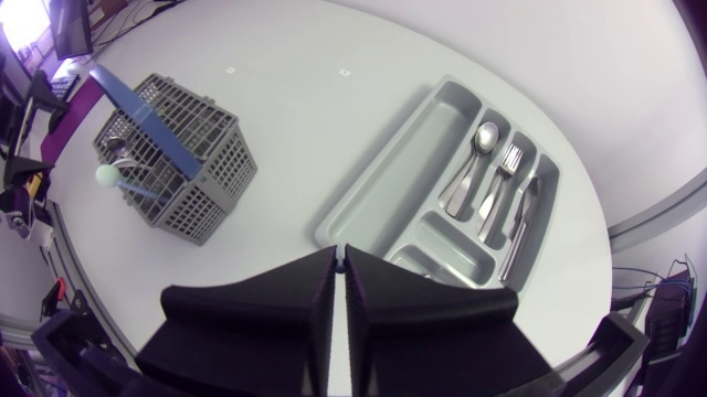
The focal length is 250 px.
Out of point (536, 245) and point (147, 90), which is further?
point (536, 245)

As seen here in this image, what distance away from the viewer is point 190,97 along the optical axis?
0.256m

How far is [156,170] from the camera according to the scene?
0.699ft

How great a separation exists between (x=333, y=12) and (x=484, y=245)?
2.079 feet

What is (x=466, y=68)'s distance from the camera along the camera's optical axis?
490 mm

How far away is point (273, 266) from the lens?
0.301m

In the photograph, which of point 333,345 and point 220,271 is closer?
point 333,345

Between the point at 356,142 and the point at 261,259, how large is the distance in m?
0.220

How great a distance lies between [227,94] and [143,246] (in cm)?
30.6

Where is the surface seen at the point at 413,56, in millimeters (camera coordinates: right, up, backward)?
(155, 284, -486)

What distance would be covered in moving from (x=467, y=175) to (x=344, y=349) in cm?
31.0

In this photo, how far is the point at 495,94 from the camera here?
0.465m

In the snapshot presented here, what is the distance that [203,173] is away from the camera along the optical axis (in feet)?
0.725

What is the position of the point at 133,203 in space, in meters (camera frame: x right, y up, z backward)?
(-0.223, -0.019, -0.197)

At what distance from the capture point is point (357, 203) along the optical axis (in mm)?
336

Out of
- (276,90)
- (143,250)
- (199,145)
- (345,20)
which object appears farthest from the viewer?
(345,20)

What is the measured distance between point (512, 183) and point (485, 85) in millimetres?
251

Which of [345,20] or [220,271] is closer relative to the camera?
[220,271]

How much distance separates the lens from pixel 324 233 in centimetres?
28.9

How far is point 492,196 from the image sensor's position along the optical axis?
1.158 feet

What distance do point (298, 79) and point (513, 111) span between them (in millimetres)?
462

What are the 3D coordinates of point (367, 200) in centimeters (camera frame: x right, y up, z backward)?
(3.3, -2.0, -34.3)

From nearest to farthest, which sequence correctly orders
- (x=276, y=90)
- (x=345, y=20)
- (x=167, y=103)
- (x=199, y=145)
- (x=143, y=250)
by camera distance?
(x=199, y=145)
(x=167, y=103)
(x=143, y=250)
(x=276, y=90)
(x=345, y=20)
